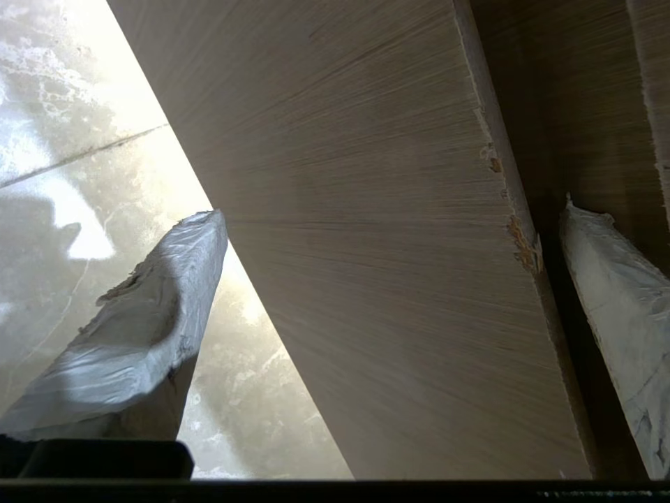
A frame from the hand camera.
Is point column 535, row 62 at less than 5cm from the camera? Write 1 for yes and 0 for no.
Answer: 0
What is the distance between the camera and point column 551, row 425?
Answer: Its depth is about 12.7cm.
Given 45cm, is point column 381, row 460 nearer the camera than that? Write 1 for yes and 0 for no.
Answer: 1
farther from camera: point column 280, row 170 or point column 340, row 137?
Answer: Point column 280, row 170, by depth.
